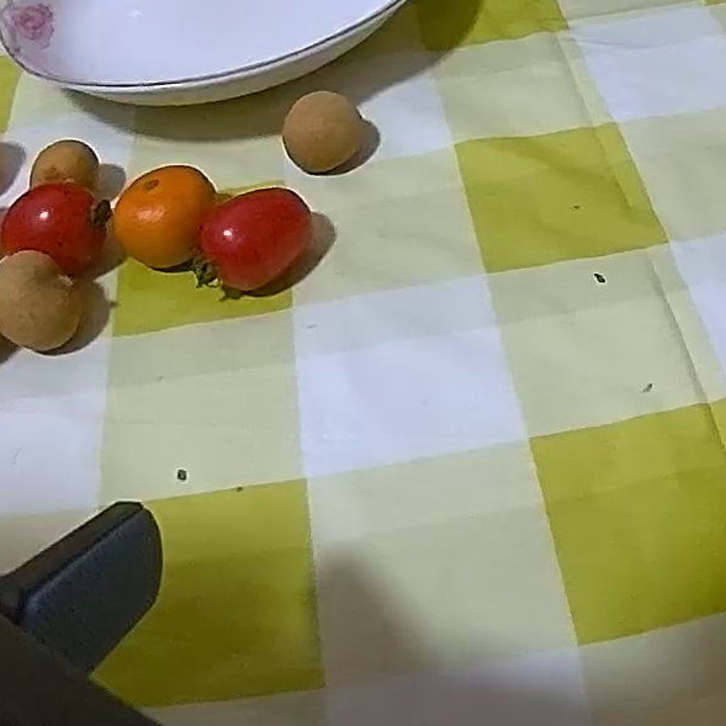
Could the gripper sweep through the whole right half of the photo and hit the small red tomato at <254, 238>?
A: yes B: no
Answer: B: no
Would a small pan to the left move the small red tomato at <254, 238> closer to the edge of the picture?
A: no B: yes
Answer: A: no
